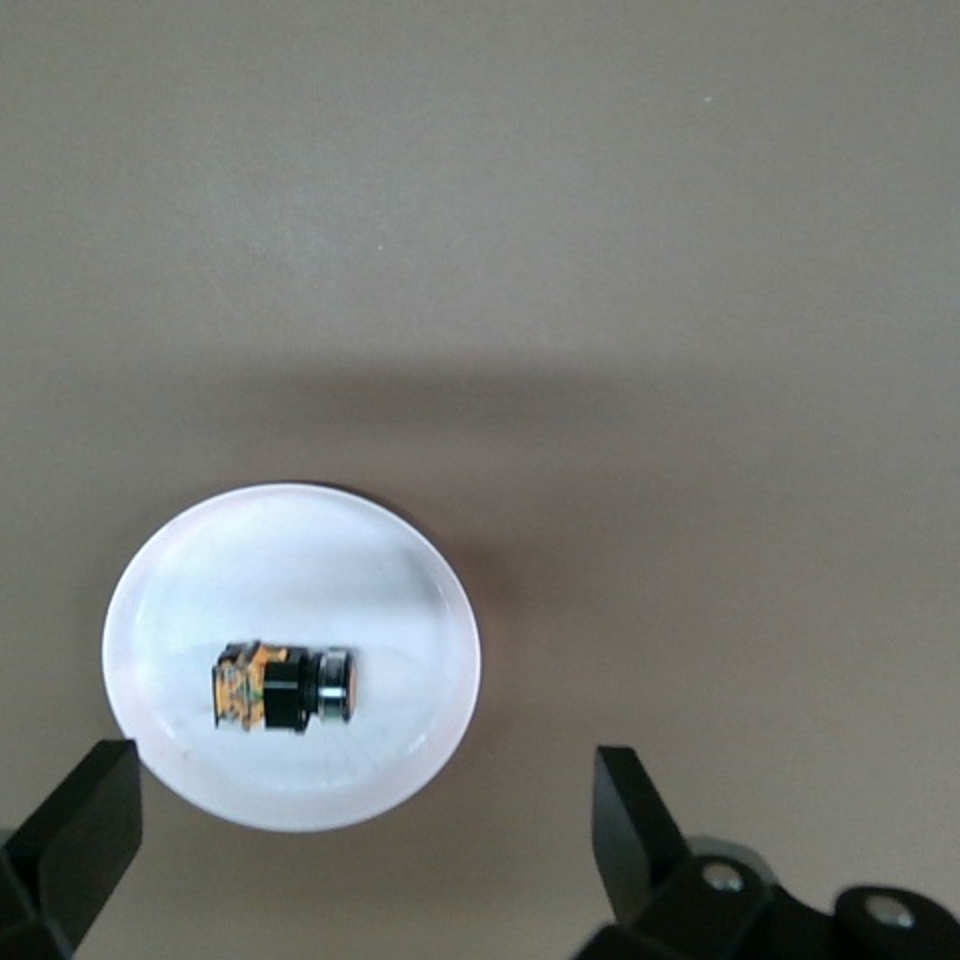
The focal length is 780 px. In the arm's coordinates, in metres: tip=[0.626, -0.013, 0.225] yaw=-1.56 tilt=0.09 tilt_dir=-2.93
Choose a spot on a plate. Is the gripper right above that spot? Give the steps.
Plate: pixel (289, 565)
Going straight down, the gripper lands at: (389, 522)
Gap right in the picture: about -0.050 m
Gap up in the picture: about -0.024 m
Picture right, in the arm's axes = (cos(yaw), sin(yaw)) = (cos(-1.56), sin(-1.56)) = (0.011, -1.000)
Picture up, in the arm's axes = (-sin(yaw), cos(yaw)) = (1.000, 0.011)
Move = gap right * picture right + gap up * picture up = -0.050 * (0.011, -1.000) + (-0.024) * (1.000, 0.011) = (-0.025, 0.050) m
New position = tip + move = (0.626, -0.013) + (-0.025, 0.050) = (0.601, 0.037) m
Length of the move = sqrt((-0.025)^2 + 0.050^2) = 0.056 m
Lined up (within 0.02 m)? 0.056 >= 0.02, so no
